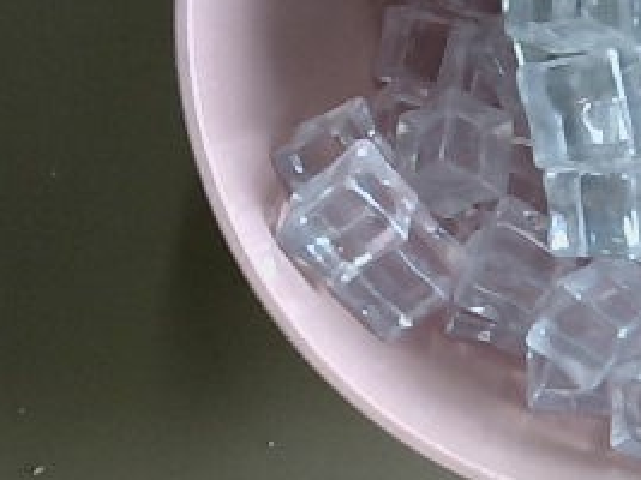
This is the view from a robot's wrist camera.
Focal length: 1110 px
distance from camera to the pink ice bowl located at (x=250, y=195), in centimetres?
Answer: Estimated at 23.8 cm.
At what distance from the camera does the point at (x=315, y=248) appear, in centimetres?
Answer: Close to 25.1 cm.
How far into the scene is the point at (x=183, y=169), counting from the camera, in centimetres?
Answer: 32.0 cm from the camera.
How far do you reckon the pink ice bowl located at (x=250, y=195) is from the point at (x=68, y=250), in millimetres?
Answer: About 101 mm.
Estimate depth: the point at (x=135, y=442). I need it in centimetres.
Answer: The point at (x=135, y=442) sits about 32.2 cm away.
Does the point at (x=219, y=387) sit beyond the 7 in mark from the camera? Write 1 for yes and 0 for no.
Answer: 1
